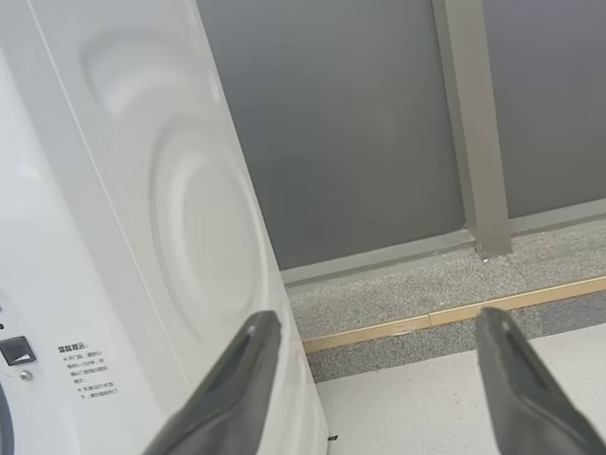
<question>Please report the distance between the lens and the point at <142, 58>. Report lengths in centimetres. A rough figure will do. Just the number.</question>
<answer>56</answer>
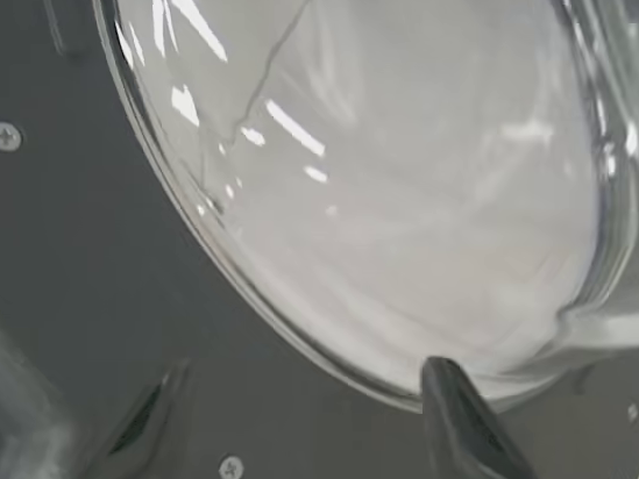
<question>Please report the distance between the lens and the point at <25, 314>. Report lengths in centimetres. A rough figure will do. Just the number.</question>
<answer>12</answer>
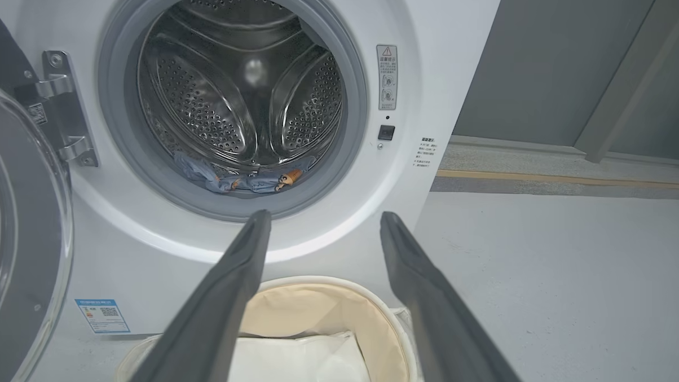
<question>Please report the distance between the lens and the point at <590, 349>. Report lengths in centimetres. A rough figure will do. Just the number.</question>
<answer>73</answer>
